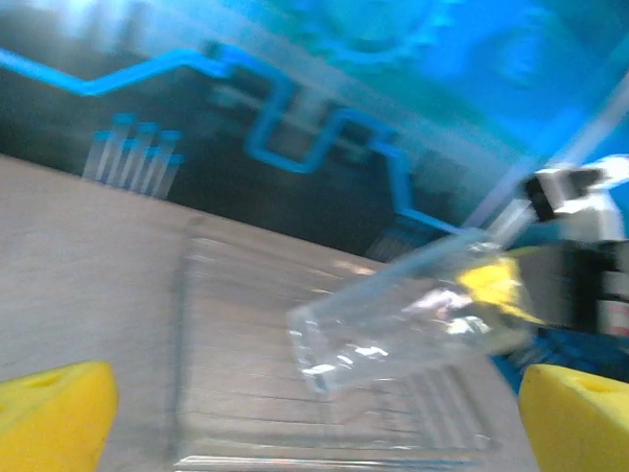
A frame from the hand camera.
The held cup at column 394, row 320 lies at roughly 0.287 metres from the camera.
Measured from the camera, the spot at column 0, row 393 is 0.073 metres away.
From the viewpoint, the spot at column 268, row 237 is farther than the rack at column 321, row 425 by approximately 0.286 metres.
